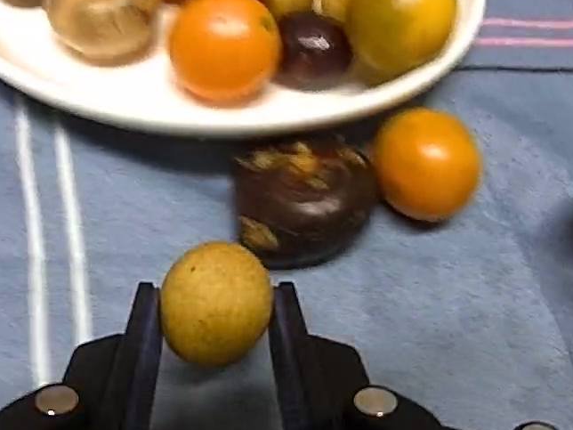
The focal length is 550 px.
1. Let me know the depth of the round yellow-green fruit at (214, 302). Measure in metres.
0.108 metres.
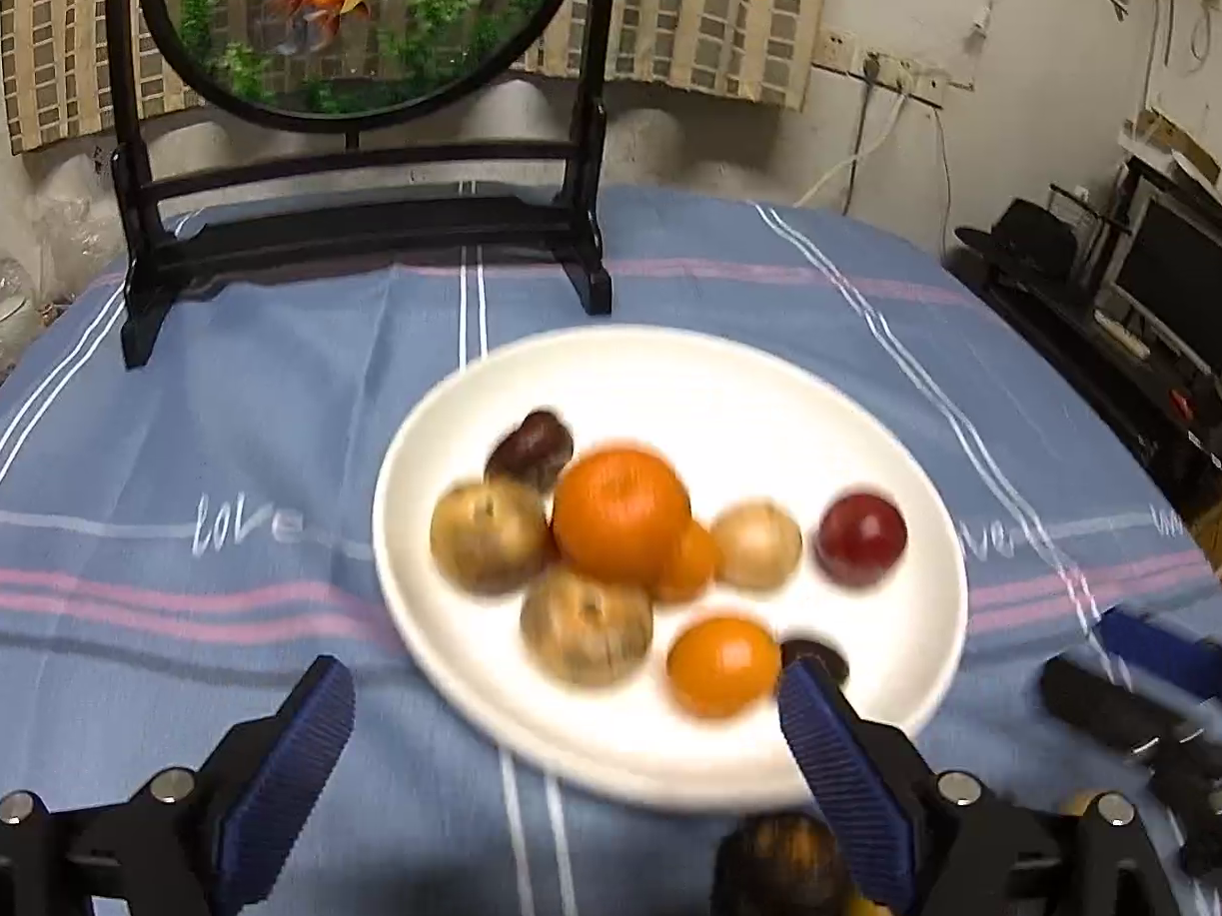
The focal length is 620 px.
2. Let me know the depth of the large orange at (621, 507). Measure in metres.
0.192 metres.
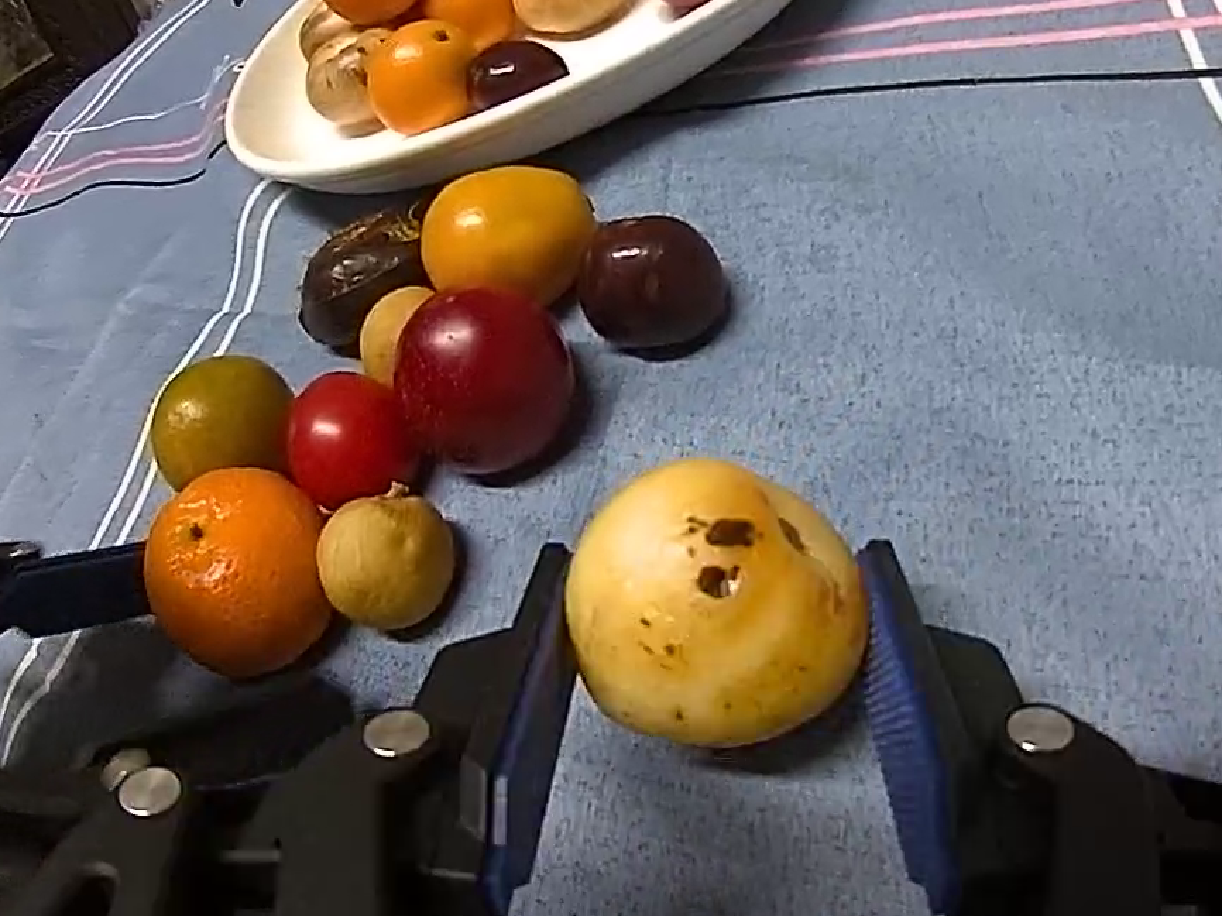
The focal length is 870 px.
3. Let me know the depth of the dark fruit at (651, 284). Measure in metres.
0.177 metres.
